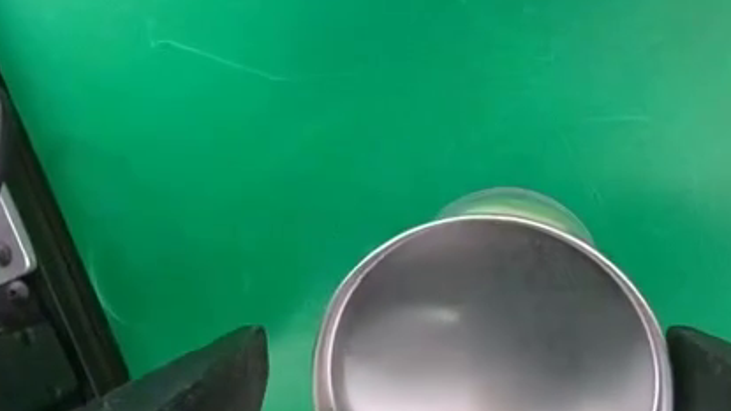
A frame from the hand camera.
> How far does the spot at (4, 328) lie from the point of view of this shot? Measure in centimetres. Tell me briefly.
The spot at (4, 328) sits 21.2 centimetres from the camera.
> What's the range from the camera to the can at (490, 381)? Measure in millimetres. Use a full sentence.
Seen from the camera, the can at (490, 381) lies at a depth of 120 millimetres.
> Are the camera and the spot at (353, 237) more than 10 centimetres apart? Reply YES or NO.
YES.
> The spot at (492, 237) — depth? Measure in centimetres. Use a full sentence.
The z-distance from the camera to the spot at (492, 237) is 11.7 centimetres.
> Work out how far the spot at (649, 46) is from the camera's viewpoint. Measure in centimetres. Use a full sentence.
The range from the camera to the spot at (649, 46) is 17.3 centimetres.
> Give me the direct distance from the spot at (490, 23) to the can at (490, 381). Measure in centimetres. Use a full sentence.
The direct distance between the spot at (490, 23) and the can at (490, 381) works out to 11.8 centimetres.
